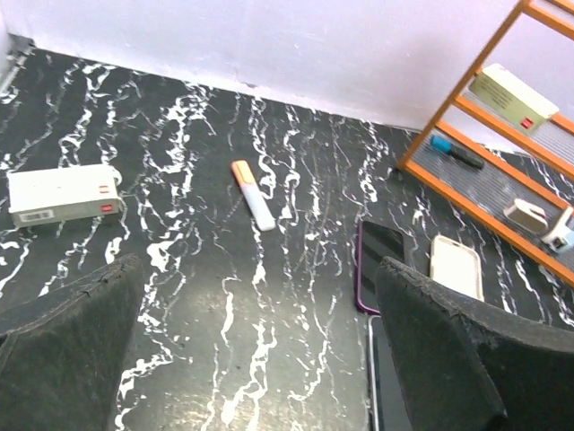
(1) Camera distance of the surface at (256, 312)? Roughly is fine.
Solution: 45cm
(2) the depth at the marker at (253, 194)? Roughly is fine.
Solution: 54cm
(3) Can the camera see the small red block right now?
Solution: no
